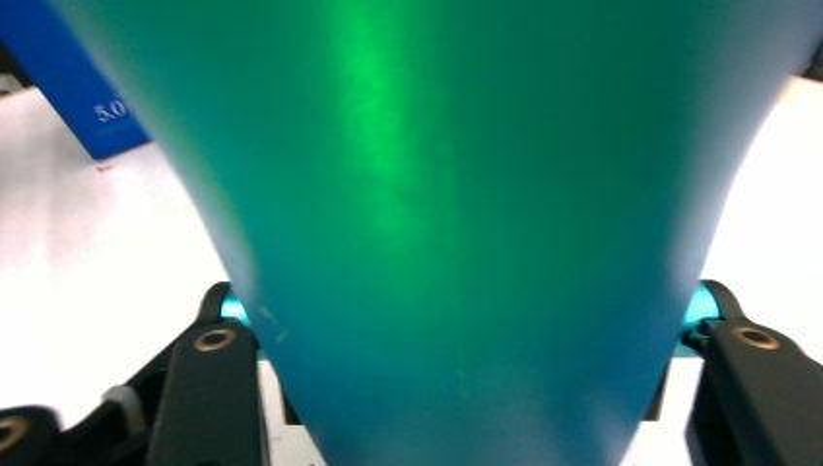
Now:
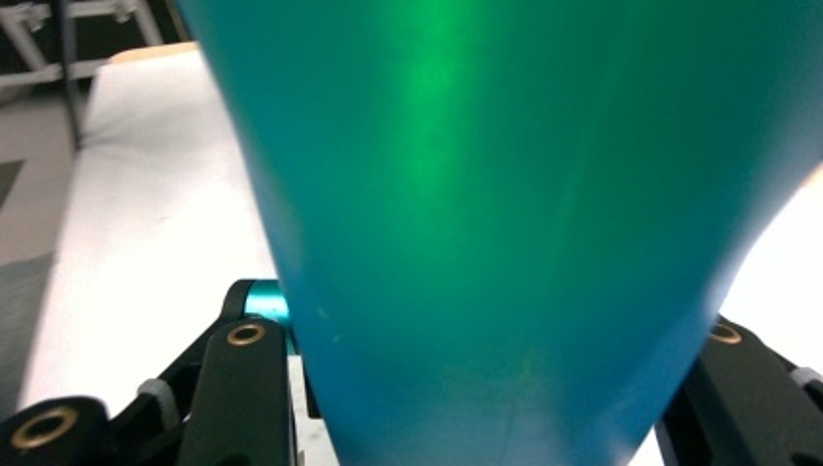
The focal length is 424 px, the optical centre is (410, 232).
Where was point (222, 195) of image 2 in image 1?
[35, 230]
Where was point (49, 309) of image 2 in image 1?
out of view
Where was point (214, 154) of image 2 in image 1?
[31, 190]
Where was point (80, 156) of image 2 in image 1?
out of view
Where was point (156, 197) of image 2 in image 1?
out of view
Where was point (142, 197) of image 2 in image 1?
out of view
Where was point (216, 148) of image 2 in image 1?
[33, 183]
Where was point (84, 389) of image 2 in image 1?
out of view
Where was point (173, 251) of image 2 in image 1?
out of view
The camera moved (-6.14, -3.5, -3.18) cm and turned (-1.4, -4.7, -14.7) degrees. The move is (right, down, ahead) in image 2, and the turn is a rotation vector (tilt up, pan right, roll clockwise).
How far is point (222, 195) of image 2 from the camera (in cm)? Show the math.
In image 1: (35, 230)
Lens distortion: small
Corrected for the turn = (35, 230) rotated by (1.4, 4.7, 14.7) degrees = (105, 135)
Disparity in x = 105 - 222 = -117 px
Pixels from centre = 105 - 410 = -305 px
Depth = (focal length * move right - pixels from centre * move ahead) / disparity = (424 * (-6.14) - (-305) * (-3.18)) / (-117) = (-2603.36 - 969.9) / (-117) = -3573.26 / (-117) = 30.5 cm
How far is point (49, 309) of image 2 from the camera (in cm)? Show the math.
In image 1: out of view, so can't triangulate
Depth by eye: about 22.9 cm
